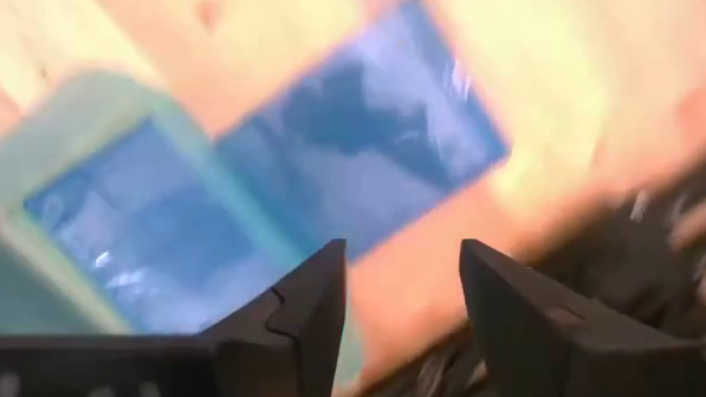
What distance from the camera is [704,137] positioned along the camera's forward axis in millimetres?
300

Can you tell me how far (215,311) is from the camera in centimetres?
31.8

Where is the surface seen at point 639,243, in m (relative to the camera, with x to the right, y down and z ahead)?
(0.224, 0.036, 0.297)

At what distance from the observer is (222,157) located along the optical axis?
28.6 cm

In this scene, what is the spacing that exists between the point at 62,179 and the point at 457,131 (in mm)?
295

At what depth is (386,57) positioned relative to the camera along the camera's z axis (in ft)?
0.89

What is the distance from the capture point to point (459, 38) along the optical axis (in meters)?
0.27

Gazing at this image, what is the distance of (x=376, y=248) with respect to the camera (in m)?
0.31

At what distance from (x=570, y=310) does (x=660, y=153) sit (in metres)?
0.32

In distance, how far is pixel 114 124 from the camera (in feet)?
0.91

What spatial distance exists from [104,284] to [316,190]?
18.5 centimetres

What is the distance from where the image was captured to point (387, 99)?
27.9 centimetres

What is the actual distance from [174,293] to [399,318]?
0.18 meters

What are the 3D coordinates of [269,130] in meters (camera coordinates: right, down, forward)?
(-0.061, -0.050, 0.282)

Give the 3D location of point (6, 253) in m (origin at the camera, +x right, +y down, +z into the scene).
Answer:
(-0.266, 0.042, 0.298)

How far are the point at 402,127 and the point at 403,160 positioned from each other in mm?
25

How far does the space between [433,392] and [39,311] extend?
32.3 cm

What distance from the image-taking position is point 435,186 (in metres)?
0.30
